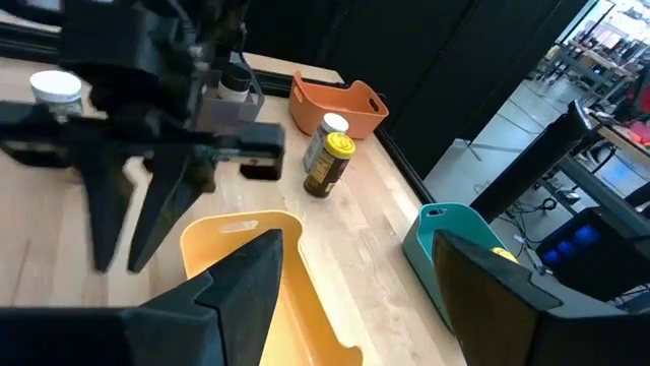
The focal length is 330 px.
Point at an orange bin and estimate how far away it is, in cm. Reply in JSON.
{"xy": [350, 97], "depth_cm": 79.3}
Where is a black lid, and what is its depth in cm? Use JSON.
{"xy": [236, 77], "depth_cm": 51.0}
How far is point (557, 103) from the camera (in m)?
4.50
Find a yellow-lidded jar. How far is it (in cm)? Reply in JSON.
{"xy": [335, 156], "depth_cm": 50.1}
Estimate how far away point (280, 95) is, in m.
0.75
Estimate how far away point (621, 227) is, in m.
1.95
